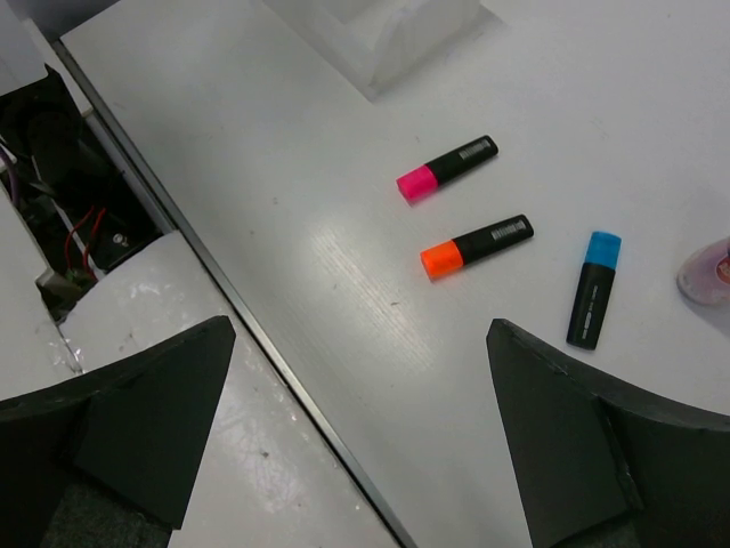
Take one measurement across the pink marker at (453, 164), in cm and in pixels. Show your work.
Real size: about 10.4 cm
Opposite edges: (402, 192), (494, 143)
Size in the image = sqrt((494 - 402)^2 + (192 - 143)^2) = 104 px
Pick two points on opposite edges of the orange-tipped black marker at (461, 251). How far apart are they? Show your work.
Real size: about 10.5 cm
Opposite edges: (424, 267), (529, 222)
Size in the image = sqrt((529 - 424)^2 + (267 - 222)^2) = 114 px
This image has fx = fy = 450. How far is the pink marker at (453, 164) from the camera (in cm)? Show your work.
Depth = focal length * real size / size in the image = 450 * 10.4 / 104 = 45.0 cm
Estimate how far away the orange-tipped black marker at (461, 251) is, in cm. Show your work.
Depth = focal length * real size / size in the image = 450 * 10.5 / 114 = 41.4 cm
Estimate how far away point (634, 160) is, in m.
0.433
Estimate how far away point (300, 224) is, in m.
0.445
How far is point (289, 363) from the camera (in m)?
0.398
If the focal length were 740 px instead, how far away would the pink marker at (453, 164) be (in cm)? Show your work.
Depth = focal length * real size / size in the image = 740 * 10.4 / 104 = 74.0 cm
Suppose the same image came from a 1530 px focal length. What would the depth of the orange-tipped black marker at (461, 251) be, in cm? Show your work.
Depth = focal length * real size / size in the image = 1530 * 10.5 / 114 = 140.9 cm
